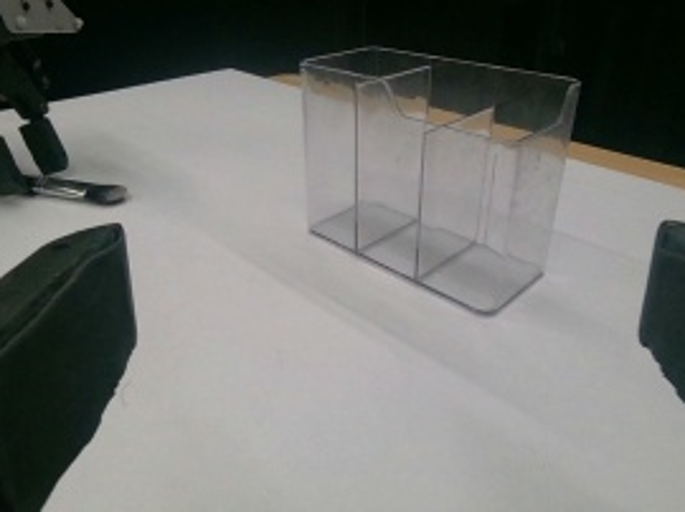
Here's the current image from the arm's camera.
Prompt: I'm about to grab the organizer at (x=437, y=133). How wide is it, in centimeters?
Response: 13.4

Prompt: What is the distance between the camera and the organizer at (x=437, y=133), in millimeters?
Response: 238

